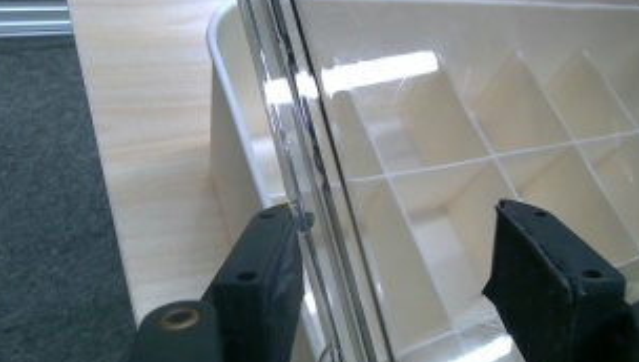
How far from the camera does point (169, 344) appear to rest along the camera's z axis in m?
0.062

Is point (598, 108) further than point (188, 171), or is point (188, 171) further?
point (598, 108)

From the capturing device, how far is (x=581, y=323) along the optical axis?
2.51 inches

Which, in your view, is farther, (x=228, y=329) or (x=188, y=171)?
(x=188, y=171)

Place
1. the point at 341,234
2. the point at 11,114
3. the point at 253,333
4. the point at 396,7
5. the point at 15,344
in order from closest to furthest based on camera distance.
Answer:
the point at 253,333, the point at 341,234, the point at 396,7, the point at 15,344, the point at 11,114

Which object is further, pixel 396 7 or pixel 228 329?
pixel 396 7

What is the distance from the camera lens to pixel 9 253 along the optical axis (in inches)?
30.18

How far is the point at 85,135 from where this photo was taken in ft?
2.962

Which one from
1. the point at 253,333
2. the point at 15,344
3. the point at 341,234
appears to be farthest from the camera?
the point at 15,344

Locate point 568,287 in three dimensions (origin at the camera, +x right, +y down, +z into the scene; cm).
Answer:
(3.7, 1.6, 6.4)

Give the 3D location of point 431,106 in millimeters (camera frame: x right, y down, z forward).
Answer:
(58, -38, 234)

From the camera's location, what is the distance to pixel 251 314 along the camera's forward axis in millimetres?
71

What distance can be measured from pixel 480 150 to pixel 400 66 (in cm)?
5.7

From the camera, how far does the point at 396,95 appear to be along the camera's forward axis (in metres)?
0.241

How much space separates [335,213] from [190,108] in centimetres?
15.4

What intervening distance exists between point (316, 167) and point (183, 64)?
0.167 m

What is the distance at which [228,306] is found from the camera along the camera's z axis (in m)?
0.071

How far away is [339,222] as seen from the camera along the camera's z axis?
97mm

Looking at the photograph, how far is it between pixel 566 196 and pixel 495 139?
58 mm

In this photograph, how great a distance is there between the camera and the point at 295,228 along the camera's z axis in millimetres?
93

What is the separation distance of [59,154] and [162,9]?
72.7 centimetres

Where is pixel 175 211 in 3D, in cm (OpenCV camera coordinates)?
(-6.1, 1.3, 20.1)

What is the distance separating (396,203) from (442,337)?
53mm
